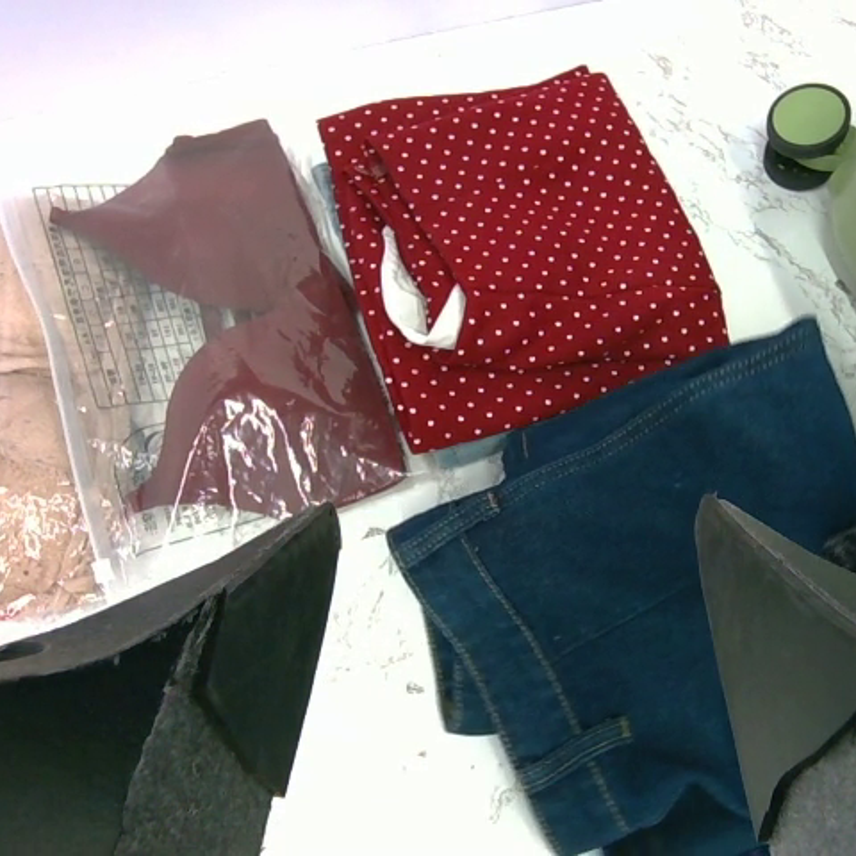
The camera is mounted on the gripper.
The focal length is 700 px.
The maroon garment at pixel column 277, row 419 doesn't move. Which way, right or left, does the red polka-dot cloth at pixel column 526, row 197 need to travel in the image to reach it? -> Left
So the gripper opens to 30 cm. Is the red polka-dot cloth at pixel column 526, row 197 too wide for it? Write 1 for yes and 0 for no. -> 0
Left or right: which way does the maroon garment at pixel column 277, row 419 travel to reach the dark blue jeans at pixel column 555, row 580 in this shot? -> Right
Vertically in the frame, which direction is the red polka-dot cloth at pixel column 526, row 197 from the dark blue jeans at pixel column 555, row 580: down or up? -> Up
In image coordinates, must the red polka-dot cloth at pixel column 526, row 197 move up or down to reach the maroon garment at pixel column 277, row 419? -> Down
